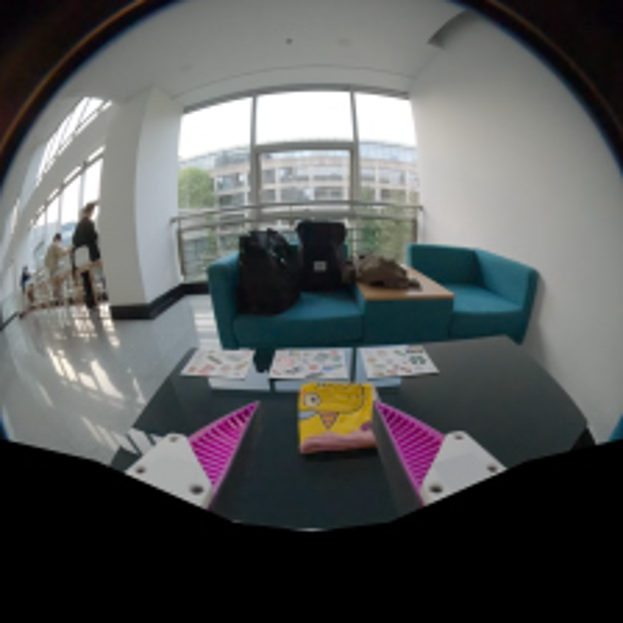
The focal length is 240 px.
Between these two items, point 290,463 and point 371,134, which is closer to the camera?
point 290,463

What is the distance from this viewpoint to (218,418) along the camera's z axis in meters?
0.48

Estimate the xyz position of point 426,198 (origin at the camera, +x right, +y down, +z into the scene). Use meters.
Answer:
(1.363, -1.328, 2.437)

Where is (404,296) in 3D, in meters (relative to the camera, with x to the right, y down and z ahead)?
(0.414, -0.065, 1.035)

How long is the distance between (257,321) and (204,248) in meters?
2.37

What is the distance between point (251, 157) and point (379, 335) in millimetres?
2788

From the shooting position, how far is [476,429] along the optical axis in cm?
38.7

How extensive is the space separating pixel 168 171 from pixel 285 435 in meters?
3.31

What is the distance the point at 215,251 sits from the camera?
295.6 cm

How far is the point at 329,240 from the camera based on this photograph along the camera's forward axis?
1409 millimetres

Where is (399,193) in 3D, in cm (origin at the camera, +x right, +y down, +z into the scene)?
(110.6, -149.3, 269.9)

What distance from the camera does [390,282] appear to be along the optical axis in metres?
1.11

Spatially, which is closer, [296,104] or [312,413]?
[312,413]

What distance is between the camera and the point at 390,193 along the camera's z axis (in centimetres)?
270.7

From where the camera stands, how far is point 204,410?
498 mm

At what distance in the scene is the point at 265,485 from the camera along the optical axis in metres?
0.33

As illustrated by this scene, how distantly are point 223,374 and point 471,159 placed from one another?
2.26 metres

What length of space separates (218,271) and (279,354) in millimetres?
519

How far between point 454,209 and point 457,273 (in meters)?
0.80

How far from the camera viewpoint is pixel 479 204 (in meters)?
1.46

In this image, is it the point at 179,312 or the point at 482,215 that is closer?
the point at 482,215

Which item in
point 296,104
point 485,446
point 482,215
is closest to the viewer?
point 485,446

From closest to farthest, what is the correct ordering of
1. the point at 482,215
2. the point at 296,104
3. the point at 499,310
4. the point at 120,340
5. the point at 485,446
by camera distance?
the point at 485,446, the point at 499,310, the point at 482,215, the point at 120,340, the point at 296,104
